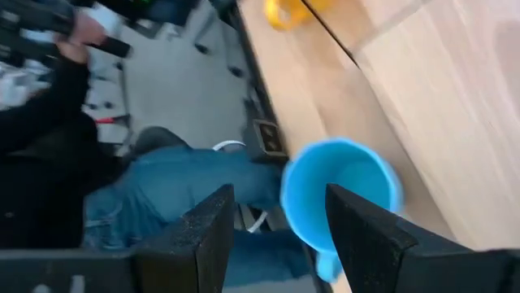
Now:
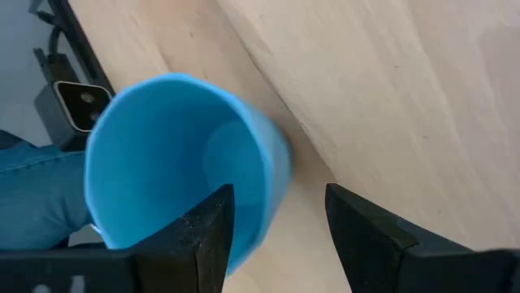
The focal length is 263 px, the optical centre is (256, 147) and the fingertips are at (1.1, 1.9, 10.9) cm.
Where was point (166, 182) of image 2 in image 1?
[320, 194]
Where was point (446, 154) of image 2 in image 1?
out of view
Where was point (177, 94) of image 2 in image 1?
[338, 150]
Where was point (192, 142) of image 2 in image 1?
[337, 171]
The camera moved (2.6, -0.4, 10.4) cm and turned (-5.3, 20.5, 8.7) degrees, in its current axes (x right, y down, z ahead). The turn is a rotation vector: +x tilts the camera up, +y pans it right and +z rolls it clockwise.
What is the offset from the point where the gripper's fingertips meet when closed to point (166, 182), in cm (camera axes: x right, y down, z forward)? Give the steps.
Match in image 1: (320, 194)
Lens distortion: small
With the camera's turn undone = (320, 194) rotated by (5.3, -20.5, -8.7) degrees = (229, 165)
Disparity in x = 229 − 166 = 63 px
Pixels from centre = 229 − 256 = -27 px
Depth = (focal length × move right − pixels from centre × move ahead) / disparity = (263 × 2.6 − (-27) × 10.4) / 63 = (683.8 − (-280.8)) / 63 = 964.6 / 63 = 15.3 cm
Right of the camera = (x − centre x) × depth / focal length = (166 − 256) × 15.3 / 263 = -5.2 cm
Down from the camera = (y − centre y) × depth / focal length = (182 − 147) × 15.3 / 263 = 2.0 cm
Offset = (right, down, depth) − fingertips = (-5.2, 2.0, 15.3) − (1.1, 1.9, 10.9) = (-6.3, 0.1, 4.4) cm
If I closed now, would that point be between the fingertips? no
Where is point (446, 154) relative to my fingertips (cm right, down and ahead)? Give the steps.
Match in image 1: out of view, so can't triangulate
Depth ≈ 12.1 cm
Right of the camera = (x − centre x) × depth / focal length = (446 − 256) × 12.1 / 263 = 8.7 cm
Down from the camera = (y − centre y) × depth / focal length = (154 − 147) × 12.1 / 263 = 0.3 cm
Offset = (right, down, depth) − fingertips = (8.7, 0.3, 12.1) − (1.1, 1.9, 10.9) = (7.6, -1.6, 1.2) cm
If I closed now, would that point be between the fingertips? no
